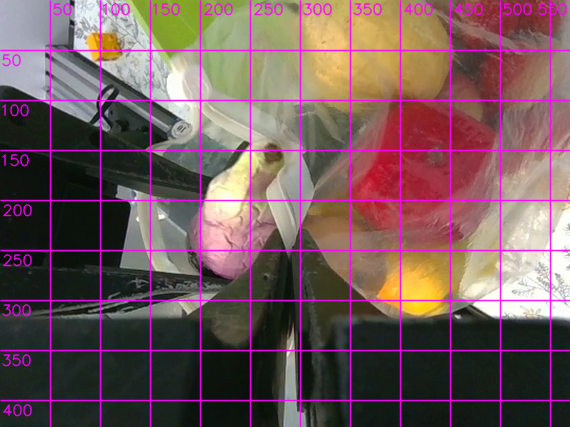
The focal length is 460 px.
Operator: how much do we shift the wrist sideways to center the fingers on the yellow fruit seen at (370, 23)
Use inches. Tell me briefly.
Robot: About 1.3 inches right.
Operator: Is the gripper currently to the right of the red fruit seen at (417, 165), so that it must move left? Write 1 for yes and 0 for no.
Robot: 0
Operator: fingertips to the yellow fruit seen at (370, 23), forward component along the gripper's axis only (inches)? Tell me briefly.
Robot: That'd be 3.6 inches.
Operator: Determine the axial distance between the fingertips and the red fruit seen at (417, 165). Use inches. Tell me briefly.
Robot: Around 1.6 inches forward.
